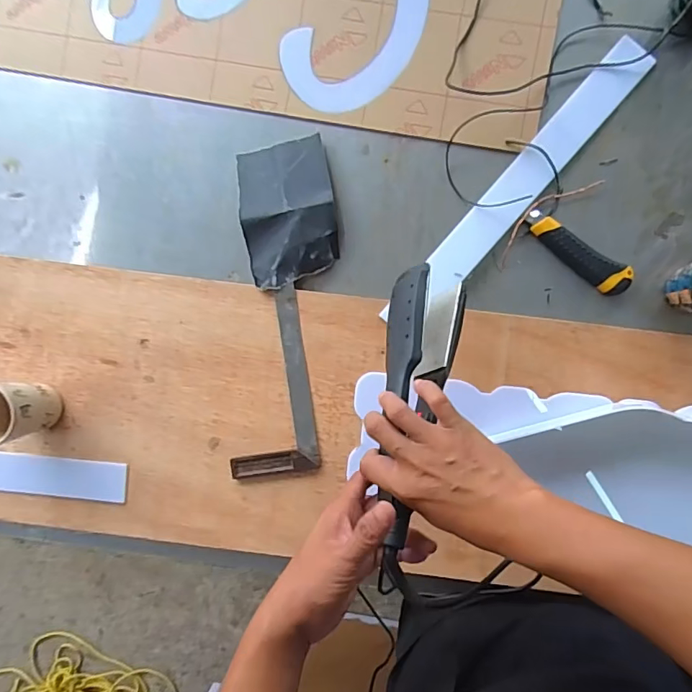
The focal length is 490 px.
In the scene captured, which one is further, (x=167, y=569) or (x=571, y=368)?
(x=167, y=569)

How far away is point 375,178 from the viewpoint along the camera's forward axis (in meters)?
0.622

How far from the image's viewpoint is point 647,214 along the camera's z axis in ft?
1.836

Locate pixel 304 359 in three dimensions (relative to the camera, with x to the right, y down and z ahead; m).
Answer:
(-0.047, 0.019, 0.621)

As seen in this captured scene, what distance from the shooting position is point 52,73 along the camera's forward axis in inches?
27.96

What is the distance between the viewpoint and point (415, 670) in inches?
19.72

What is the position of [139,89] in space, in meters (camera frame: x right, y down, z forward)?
(-0.256, -0.327, 0.679)

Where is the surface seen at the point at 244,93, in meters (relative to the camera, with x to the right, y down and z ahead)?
(-0.121, -0.318, 0.653)

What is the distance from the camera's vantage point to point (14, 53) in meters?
0.727

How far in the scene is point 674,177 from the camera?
21.65 inches

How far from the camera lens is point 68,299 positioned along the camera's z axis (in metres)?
0.672

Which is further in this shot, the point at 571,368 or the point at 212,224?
the point at 212,224

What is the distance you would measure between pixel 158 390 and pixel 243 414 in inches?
4.50

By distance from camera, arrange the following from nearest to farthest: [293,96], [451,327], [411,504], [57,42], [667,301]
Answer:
[411,504], [451,327], [667,301], [293,96], [57,42]

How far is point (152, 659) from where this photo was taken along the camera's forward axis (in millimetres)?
1481

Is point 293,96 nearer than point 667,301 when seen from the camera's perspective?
No

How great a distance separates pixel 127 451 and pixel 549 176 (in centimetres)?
63.2

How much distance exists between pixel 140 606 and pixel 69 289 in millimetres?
1189

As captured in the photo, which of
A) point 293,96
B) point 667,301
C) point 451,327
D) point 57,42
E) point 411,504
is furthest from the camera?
point 57,42

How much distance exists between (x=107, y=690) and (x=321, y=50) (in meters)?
1.747

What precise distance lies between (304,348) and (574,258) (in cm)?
35.1

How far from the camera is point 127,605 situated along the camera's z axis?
4.929 ft

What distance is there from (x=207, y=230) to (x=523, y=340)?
16.73 inches
